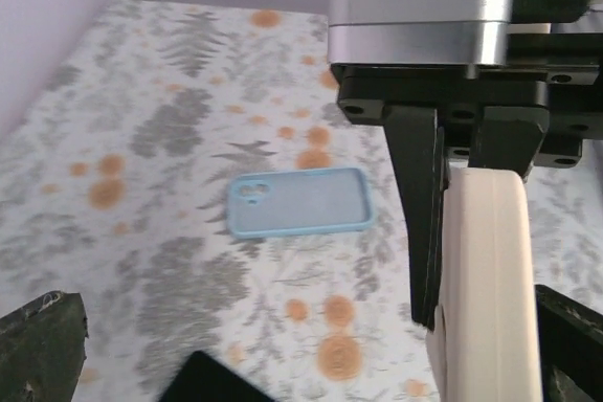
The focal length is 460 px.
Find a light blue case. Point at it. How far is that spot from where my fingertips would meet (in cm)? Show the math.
Where the fingertips would meet: at (295, 313), depth ≈ 9.5 cm
Light blue case: at (302, 202), depth ≈ 49.8 cm
Ahead = object depth − fingertip depth = 49.8 − 9.5 = 40.3 cm
Right of the fingertips ≈ 1.5 cm
Down from the fingertips ≈ 2.4 cm
Total distance = √(ahead² + right² + down²) = √(40.3² + 1.5² + 2.4²) = 40.4 cm
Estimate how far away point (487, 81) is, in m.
0.153
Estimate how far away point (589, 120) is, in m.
0.163
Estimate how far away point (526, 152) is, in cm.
14.7
